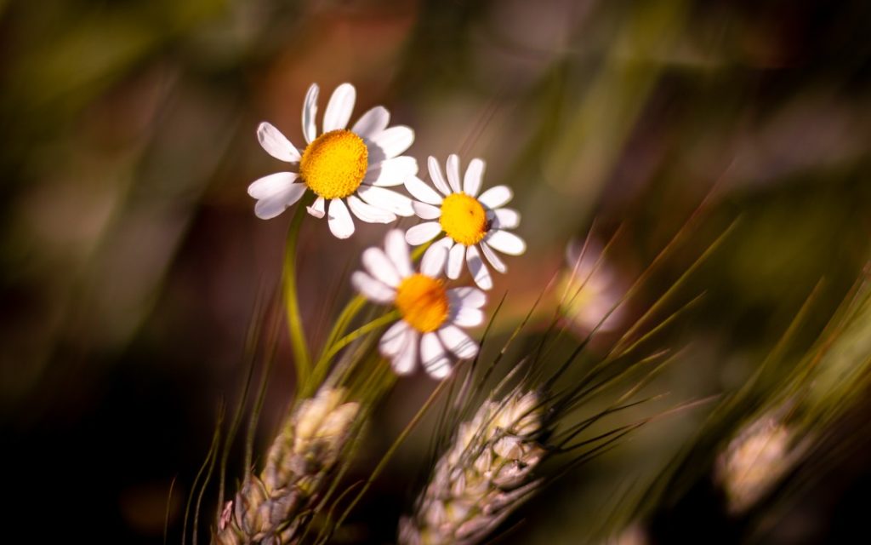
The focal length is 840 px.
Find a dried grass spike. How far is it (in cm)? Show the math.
Pixel: (481, 473)
Opposite edges: (425, 543), (538, 397)
Size in pixels = sqrt((538 - 425)^2 + (543 - 397)^2) = 185 px
Actual size: about 2.4 cm
Depth = focal length * actual size / size in pixels = 840 * 2.4 / 185 = 10.9 cm
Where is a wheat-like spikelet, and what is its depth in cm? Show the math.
Pixel: (757, 461)
Opposite edges: (726, 499), (788, 425)
Size in pixels = sqrt((788 - 726)^2 + (499 - 425)^2) = 97 px
Actual size: about 1.5 cm
Depth = focal length * actual size / size in pixels = 840 * 1.5 / 97 = 13.0 cm
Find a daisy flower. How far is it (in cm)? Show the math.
Pixel: (338, 165)
Opposite edges: (248, 186), (413, 159)
Size in pixels = sqrt((413 - 248)^2 + (186 - 159)^2) = 167 px
Actual size: about 2.2 cm
Depth = focal length * actual size / size in pixels = 840 * 2.2 / 167 = 11.1 cm
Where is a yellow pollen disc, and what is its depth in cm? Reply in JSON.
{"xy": [334, 164], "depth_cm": 10.9}
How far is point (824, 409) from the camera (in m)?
0.124
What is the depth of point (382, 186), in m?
0.113
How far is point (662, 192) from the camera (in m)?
0.144
